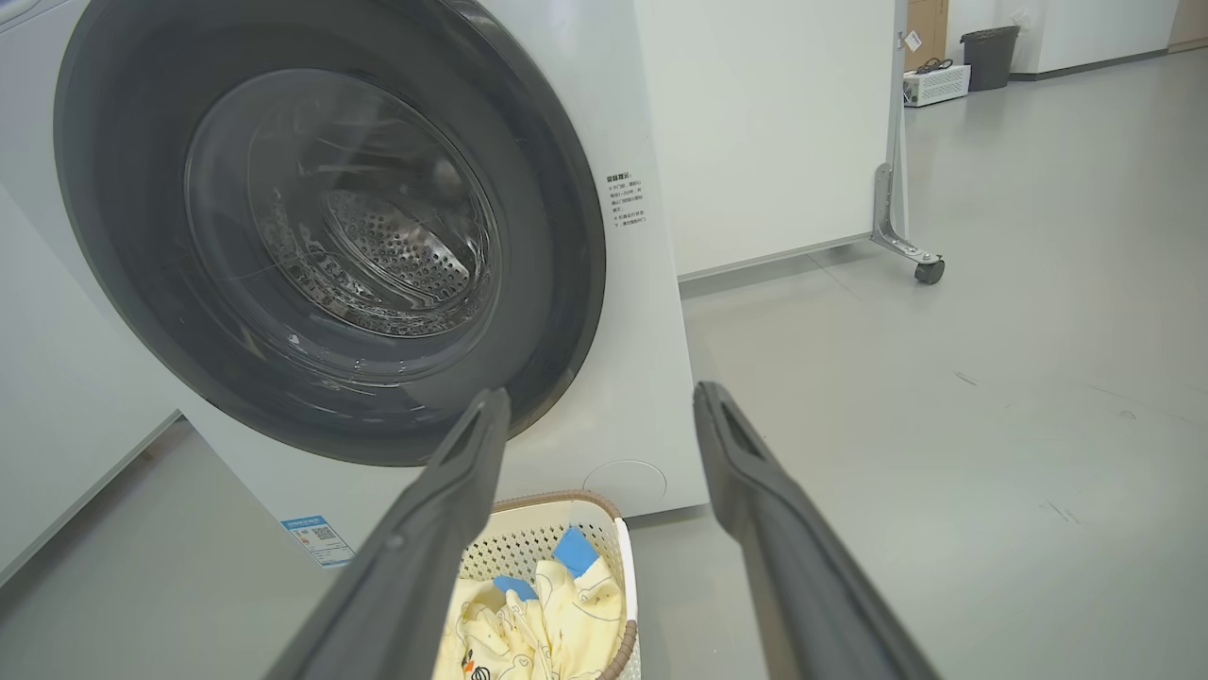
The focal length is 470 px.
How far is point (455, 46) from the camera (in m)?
0.32
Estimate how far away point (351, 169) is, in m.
0.43
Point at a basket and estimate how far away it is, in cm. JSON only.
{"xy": [530, 522], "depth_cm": 55.4}
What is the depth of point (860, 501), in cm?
59.9
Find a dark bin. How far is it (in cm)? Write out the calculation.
Pixel: (987, 43)
Edges: (965, 63), (1011, 56)
Span in the image = √((1011 - 965)² + (63 - 56)²) = 47 px
True span ≈ 25.0 cm
Distance = focal length × true span / span in the image = 470 × 25.0 / 47 = 250.0 cm
